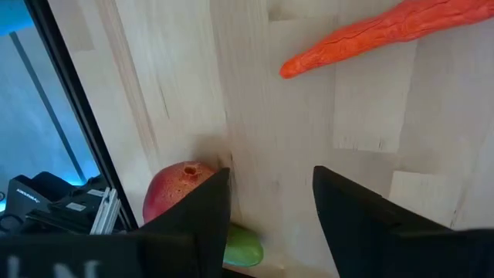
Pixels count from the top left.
Operator: Which direction should a lid resting on the red pomegranate located at [176, 191] be shifted in the image to cover the orange carrot located at [386, 35] instead, right or left?
A. left
B. right
Robot: B
Operator: Counting the red pomegranate located at [176, 191] and the orange carrot located at [386, 35], how many lie further left in the image than the orange carrot located at [386, 35]: one or none?
A. one
B. none
Robot: A
